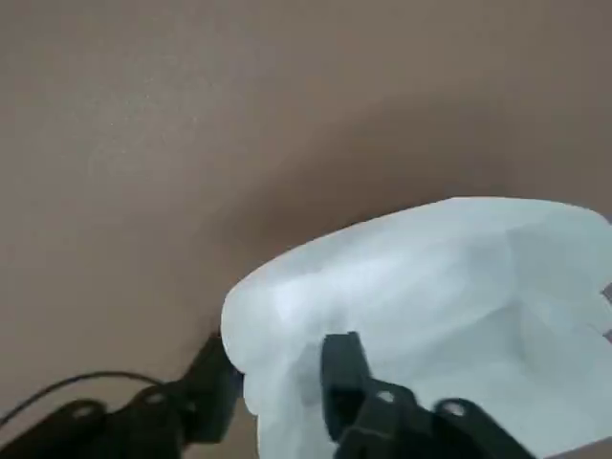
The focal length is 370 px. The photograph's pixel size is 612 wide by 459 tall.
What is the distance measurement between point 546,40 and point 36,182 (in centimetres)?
21.8

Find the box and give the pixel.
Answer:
(439, 296)

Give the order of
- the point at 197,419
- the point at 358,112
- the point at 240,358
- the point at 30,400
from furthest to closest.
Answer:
the point at 30,400, the point at 358,112, the point at 240,358, the point at 197,419

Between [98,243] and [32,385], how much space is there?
78 millimetres

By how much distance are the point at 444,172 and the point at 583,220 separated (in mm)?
55

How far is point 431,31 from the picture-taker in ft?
0.482

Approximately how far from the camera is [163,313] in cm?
16.7

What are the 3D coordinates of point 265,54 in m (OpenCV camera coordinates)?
(-0.017, -0.071, 0.146)

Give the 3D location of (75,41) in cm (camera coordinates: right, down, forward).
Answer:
(-9.0, -7.4, 14.1)

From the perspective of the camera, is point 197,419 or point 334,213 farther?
point 334,213

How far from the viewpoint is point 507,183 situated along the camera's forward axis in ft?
0.534

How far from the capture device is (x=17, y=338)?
0.166m

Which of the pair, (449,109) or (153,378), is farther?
(153,378)

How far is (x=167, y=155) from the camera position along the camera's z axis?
0.152 metres

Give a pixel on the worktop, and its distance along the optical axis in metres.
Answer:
(115,162), 0.151 metres

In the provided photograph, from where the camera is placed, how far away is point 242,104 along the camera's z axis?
0.490 ft

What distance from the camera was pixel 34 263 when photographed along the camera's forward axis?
0.521 ft

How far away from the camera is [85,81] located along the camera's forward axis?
0.473 ft

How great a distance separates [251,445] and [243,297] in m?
0.098
